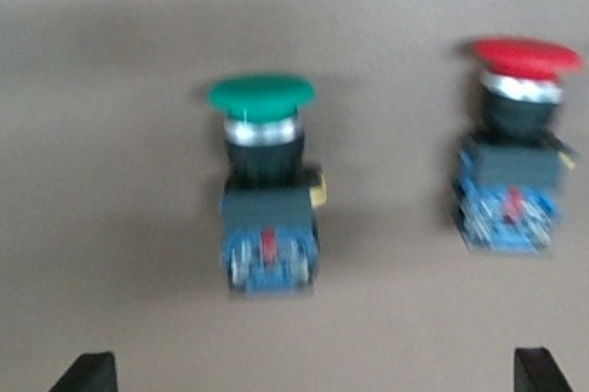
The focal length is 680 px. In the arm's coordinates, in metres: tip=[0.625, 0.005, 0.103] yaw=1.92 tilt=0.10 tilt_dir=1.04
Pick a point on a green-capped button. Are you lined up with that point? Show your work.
Green-capped button: pixel (264, 184)
Going straight down, the gripper lands at: (314, 239)
Gap right in the image ≈ -0.018 m
Gap up in the image ≈ 0.019 m
Image right, in the arm's axes = (cos(yaw), sin(yaw)) = (cos(1.92), sin(1.92)) = (-0.342, 0.940)
Image up, in the arm's axes = (-sin(yaw), cos(yaw)) = (-0.940, -0.342)
Move = gap right × image right + gap up × image up = -0.018 × (-0.342, 0.940) + 0.019 × (-0.940, -0.342) = (-0.012, -0.023) m
Target = tip + move = (0.625, 0.005) + (-0.012, -0.023) = (0.613, -0.018) m
Length of the move = √((-0.012)² + (-0.023)²) = 0.026 m
Lined up (within 0.02 m)? 0.026 ≥ 0.02, so no
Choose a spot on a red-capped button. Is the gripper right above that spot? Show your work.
Red-capped button: pixel (516, 158)
Going straight down, the gripper lands at: (314, 239)
Gap right in the image ≈ 0.074 m
Gap up in the image ≈ 0.027 m
Image right, in the arm's axes = (cos(yaw), sin(yaw)) = (cos(1.92), sin(1.92)) = (-0.342, 0.940)
Image up, in the arm's axes = (-sin(yaw), cos(yaw)) = (-0.940, -0.342)
Move = gap right × image right + gap up × image up = 0.074 × (-0.342, 0.940) + 0.027 × (-0.940, -0.342) = (-0.051, 0.060) m
Target = tip + move = (0.625, 0.005) + (-0.051, 0.060) = (0.574, 0.065) m
Length of the move = √((-0.051)² + 0.060²) = 0.079 m
Lined up (within 0.02 m)? 0.079 ≥ 0.02, so no
